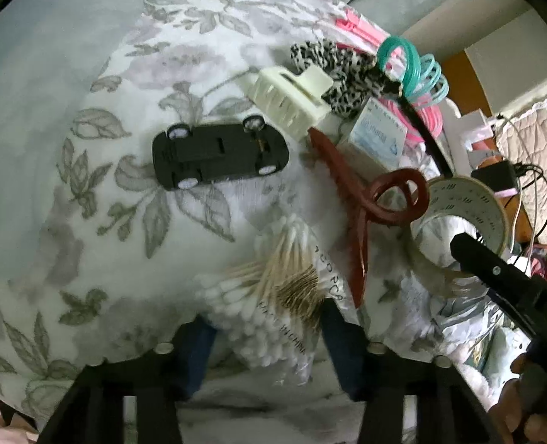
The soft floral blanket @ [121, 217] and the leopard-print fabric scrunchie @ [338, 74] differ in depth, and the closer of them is the soft floral blanket.
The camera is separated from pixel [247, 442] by 0.068 m.
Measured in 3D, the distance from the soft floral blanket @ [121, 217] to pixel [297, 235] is 0.098 m.
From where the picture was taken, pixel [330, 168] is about 0.158 m away.
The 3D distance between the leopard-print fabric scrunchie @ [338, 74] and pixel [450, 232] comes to 0.205 m.
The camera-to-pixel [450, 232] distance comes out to 0.216 m.
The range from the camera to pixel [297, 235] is 0.129 m.
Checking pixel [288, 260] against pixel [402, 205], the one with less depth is pixel [288, 260].
